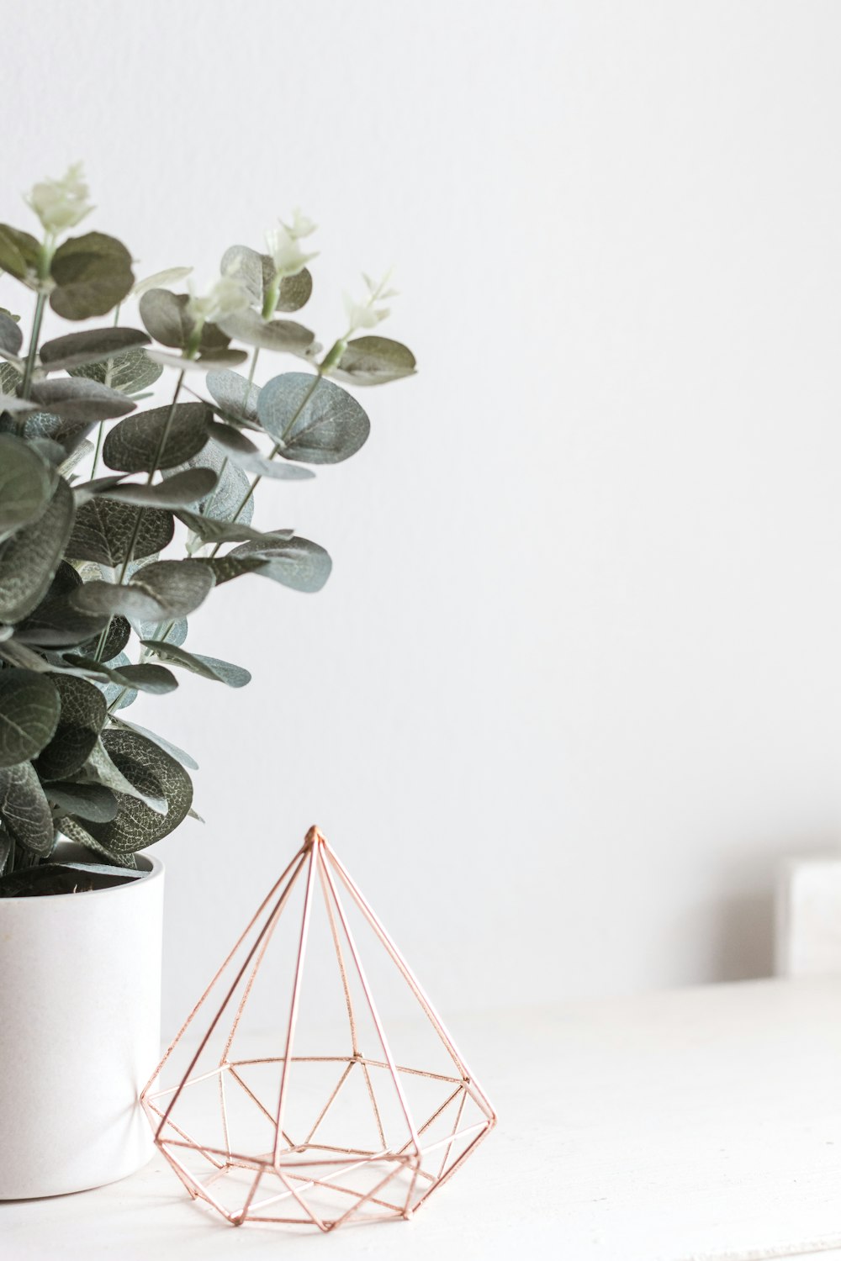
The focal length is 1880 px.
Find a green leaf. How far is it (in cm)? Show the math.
Pixel: (150, 592)
Edge pixels: (76, 604), (212, 582)
Apparent size = √((212 - 76)² + (604 - 582)²) = 138 px
Physical size ≈ 5.4 cm
Depth = focal length × physical size / apparent size = 1880 × 5.4 / 138 = 73.6 cm
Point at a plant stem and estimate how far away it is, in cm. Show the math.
Pixel: (139, 509)
Edge pixels: (96, 658), (182, 368)
Apparent size = √((182 - 96)² + (658 - 368)²) = 302 px
Physical size ≈ 12.2 cm
Depth = focal length × physical size / apparent size = 1880 × 12.2 / 302 = 75.9 cm
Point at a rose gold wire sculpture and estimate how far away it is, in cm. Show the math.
Pixel: (293, 1092)
Edge pixels: (312, 827), (320, 1228)
Apparent size = √((320 - 312)² + (1228 - 827)²) = 401 px
Physical size ≈ 19.4 cm
Depth = focal length × physical size / apparent size = 1880 × 19.4 / 401 = 91.0 cm
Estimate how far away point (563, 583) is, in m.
1.16
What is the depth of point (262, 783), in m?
1.09
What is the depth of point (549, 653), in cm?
115.8
